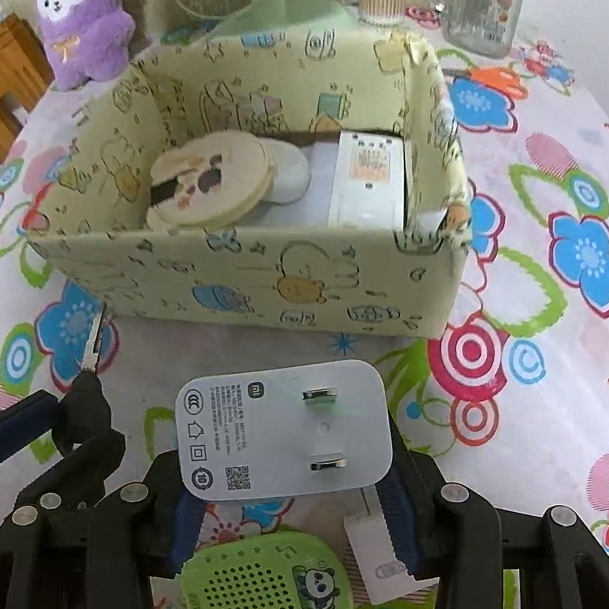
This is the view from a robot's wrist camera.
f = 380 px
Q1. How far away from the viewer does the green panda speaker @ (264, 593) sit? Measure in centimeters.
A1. approx. 16.5 cm

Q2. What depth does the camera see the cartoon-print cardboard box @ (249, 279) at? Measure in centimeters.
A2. approx. 15.1 cm

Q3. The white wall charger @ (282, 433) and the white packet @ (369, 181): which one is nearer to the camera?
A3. the white wall charger

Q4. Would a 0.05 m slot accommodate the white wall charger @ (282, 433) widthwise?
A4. yes

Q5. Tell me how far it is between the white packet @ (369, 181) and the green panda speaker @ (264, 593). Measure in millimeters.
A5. approx. 245 mm

